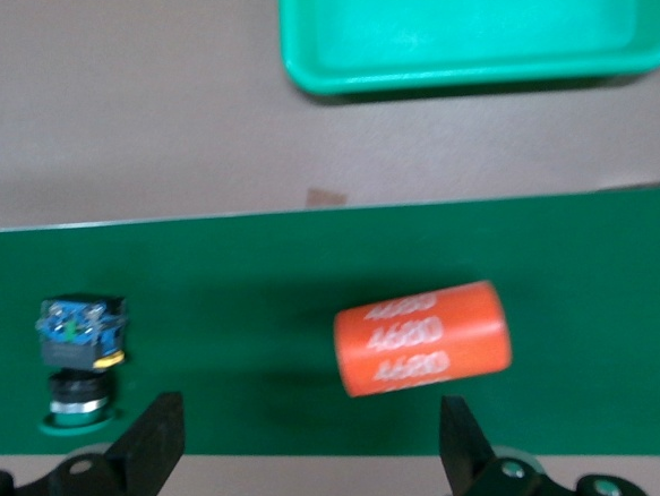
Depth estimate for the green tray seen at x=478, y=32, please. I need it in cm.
~29.2 centimetres
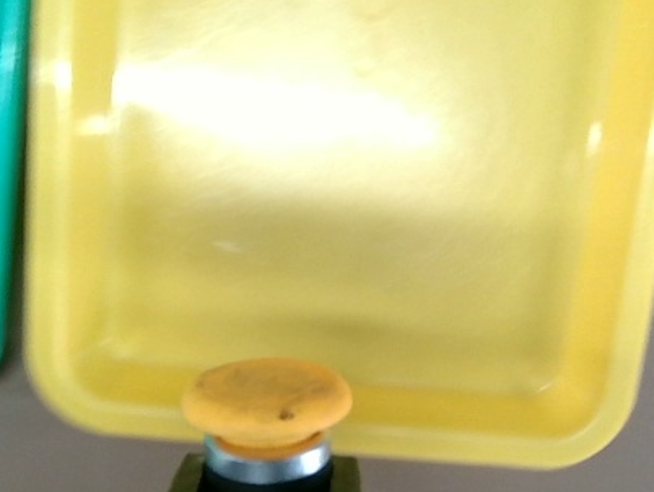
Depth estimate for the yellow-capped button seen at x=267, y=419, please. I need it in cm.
~13.3 centimetres
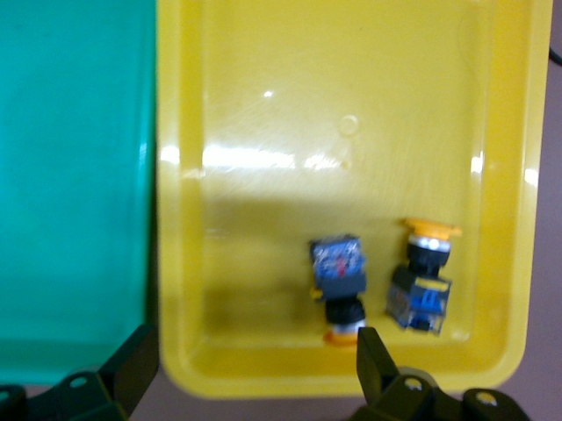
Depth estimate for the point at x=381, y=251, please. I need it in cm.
~26.6 centimetres
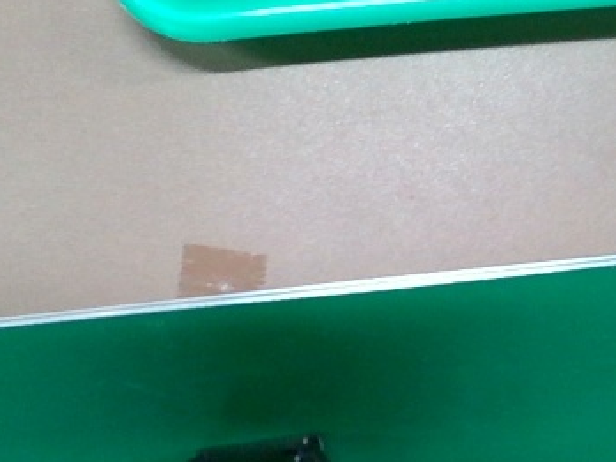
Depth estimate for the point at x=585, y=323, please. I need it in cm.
~16.2 centimetres
